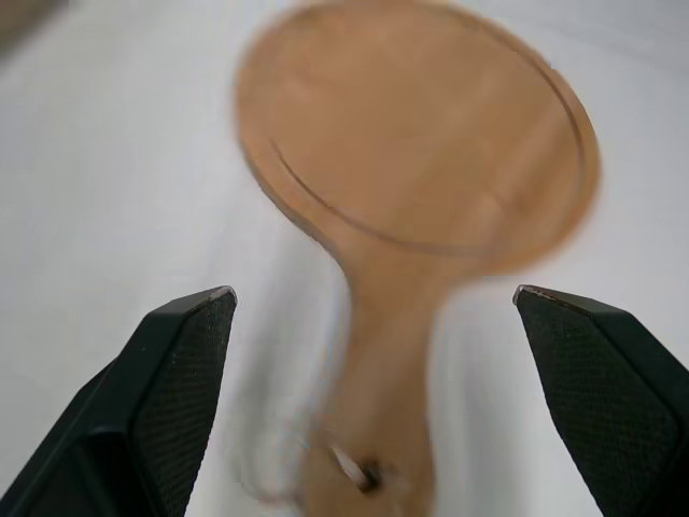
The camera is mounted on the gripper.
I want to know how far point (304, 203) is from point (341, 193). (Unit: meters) The distance is about 0.018 m.
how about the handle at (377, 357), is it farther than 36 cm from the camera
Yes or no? no
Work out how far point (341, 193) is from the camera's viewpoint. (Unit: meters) The depth is 0.193 m.
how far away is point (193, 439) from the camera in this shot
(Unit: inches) 2.9 in, roughly.
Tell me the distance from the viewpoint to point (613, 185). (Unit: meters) That's 0.226 m.
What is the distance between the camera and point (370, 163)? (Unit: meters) 0.204 m or so.
